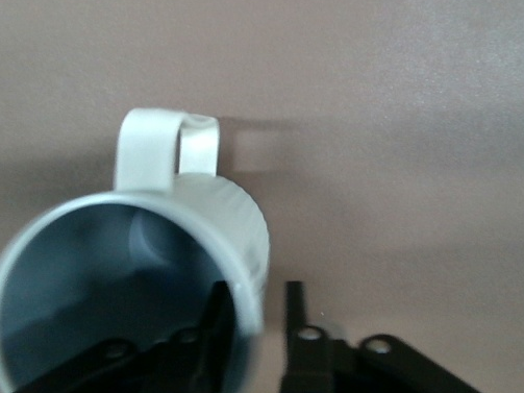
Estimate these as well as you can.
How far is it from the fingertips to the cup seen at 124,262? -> around 6.4 cm
